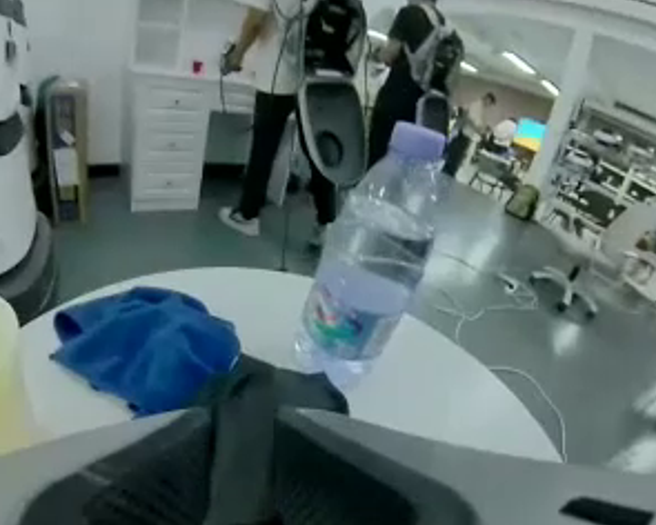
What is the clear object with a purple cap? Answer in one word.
Bottle
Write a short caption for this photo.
Robot gripper at a table in a lab
Determine whether the blue cloth seen at x=147, y=345 or the surface at x=78, y=21 is closer to the camera. Reply in plain English.
The blue cloth seen at x=147, y=345 is closer to the camera.
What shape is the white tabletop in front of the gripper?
Round
